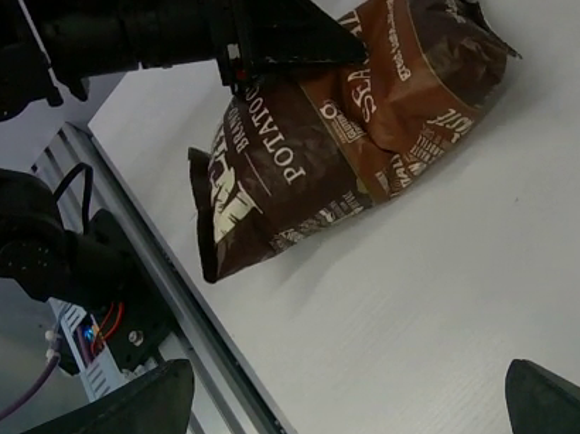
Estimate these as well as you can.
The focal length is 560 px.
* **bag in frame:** True.
